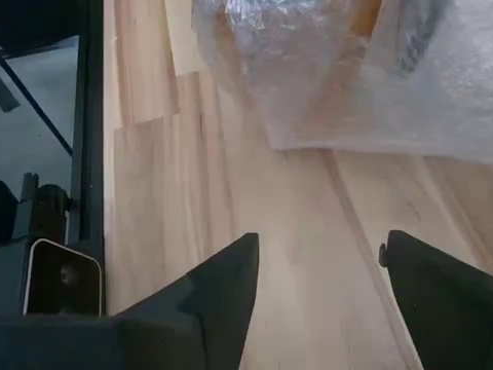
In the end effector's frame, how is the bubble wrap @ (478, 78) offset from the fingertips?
Right: 11.7 cm; up: 4.5 cm; forward: 13.8 cm.

